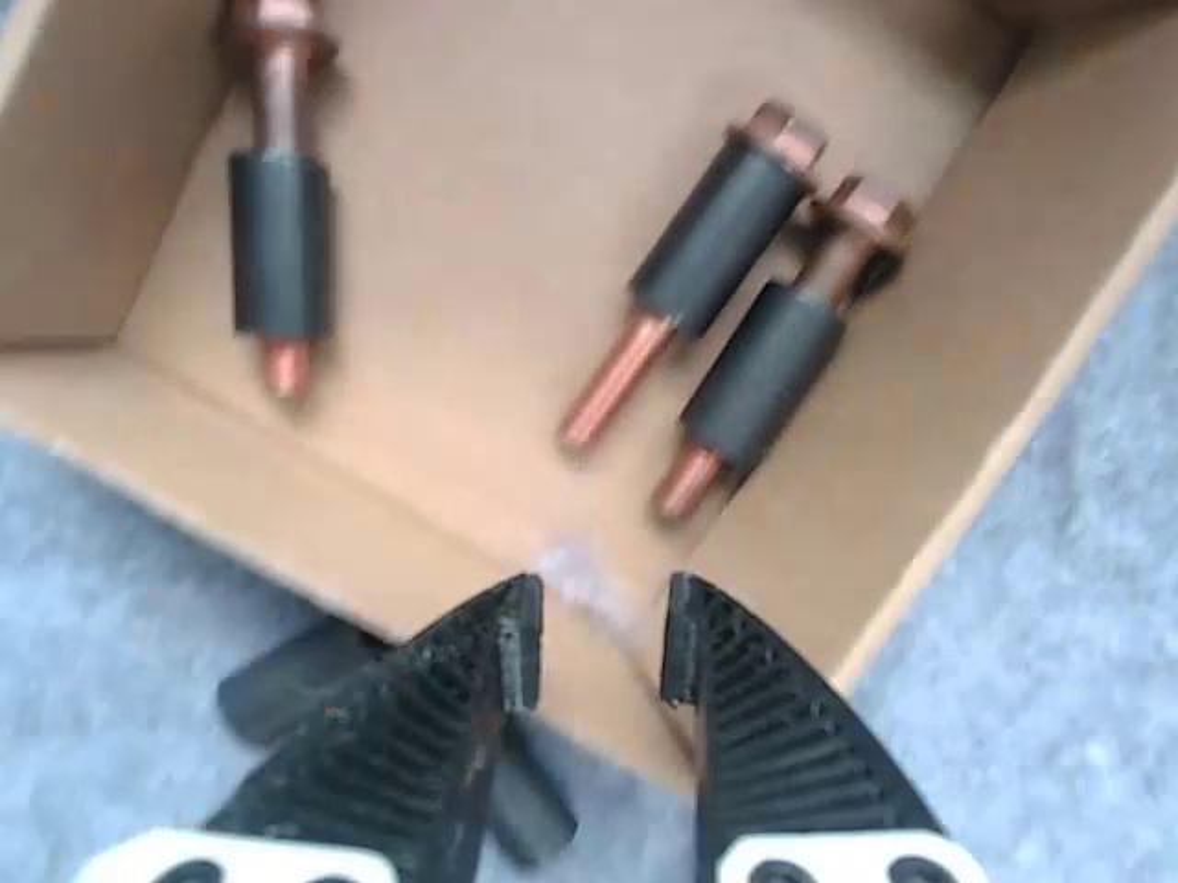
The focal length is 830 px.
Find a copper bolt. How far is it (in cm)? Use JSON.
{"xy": [696, 470], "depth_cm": 16.2}
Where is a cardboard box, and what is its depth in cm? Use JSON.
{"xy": [512, 142], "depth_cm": 16.4}
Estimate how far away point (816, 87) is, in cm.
16.2
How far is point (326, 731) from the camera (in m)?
0.086
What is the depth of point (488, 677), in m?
0.103
